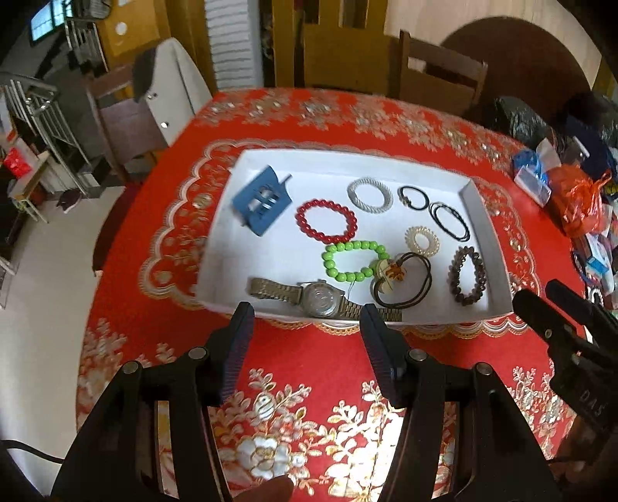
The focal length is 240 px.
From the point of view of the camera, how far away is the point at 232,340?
0.086 m

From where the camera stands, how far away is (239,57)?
0.722 meters

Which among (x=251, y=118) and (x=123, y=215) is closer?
(x=251, y=118)

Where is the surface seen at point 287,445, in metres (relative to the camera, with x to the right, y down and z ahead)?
(-0.017, 0.173, 0.161)

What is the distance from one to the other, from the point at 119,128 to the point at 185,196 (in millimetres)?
718

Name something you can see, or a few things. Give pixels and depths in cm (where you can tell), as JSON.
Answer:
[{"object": "corded pendant", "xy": [402, 283], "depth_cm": 23.9}, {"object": "blue card", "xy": [261, 204], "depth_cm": 24.0}, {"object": "clear coil tie", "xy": [422, 239]}, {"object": "floor", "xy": [46, 293]}, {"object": "dark bead bracelet", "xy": [467, 279]}, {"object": "green bead bracelet", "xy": [353, 259]}]

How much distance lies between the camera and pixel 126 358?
18.8 cm

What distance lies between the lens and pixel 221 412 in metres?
0.174

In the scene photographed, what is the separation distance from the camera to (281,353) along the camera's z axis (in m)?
0.206

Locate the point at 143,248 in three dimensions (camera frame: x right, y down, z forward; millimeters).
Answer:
(-208, -6, 255)

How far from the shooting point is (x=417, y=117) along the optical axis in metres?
0.433

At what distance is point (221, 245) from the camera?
0.807 ft

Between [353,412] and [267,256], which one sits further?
[267,256]

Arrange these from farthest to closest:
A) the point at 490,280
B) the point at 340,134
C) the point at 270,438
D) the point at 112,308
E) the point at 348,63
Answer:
the point at 348,63, the point at 340,134, the point at 490,280, the point at 112,308, the point at 270,438

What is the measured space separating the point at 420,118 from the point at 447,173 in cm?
24.2

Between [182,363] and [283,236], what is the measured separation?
203mm

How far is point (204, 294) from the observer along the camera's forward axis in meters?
0.207

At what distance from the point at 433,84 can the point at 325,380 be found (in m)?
0.979
